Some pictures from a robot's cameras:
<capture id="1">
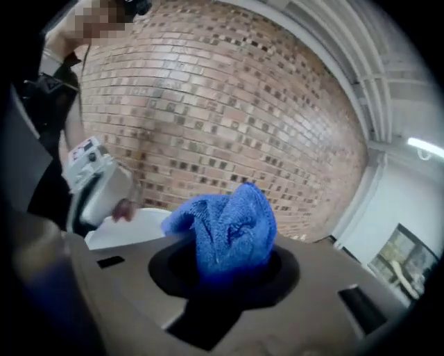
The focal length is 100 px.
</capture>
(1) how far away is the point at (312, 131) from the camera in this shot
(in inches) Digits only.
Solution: 26.3
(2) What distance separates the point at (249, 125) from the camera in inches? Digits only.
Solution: 23.0
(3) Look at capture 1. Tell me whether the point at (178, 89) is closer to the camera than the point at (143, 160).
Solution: Yes.
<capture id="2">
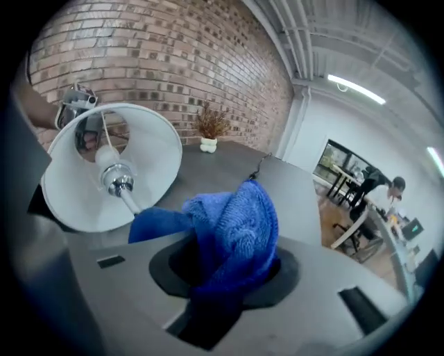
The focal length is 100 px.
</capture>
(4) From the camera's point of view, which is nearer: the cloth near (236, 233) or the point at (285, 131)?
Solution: cloth near (236, 233)
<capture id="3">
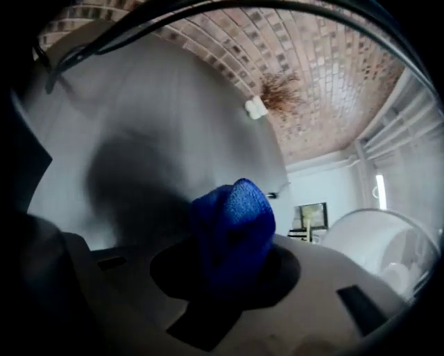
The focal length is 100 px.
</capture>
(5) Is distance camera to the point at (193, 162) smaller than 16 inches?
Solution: Yes.
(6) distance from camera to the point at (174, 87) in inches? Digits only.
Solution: 6.8
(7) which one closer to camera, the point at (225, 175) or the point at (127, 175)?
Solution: point at (127, 175)
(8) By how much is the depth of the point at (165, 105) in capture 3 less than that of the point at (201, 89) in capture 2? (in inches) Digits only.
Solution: 19.3
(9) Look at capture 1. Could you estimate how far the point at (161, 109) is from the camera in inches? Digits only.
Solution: 18.3
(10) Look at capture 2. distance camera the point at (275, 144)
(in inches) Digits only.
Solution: 114.5
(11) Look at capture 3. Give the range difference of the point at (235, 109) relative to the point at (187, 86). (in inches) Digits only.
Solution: 6.1
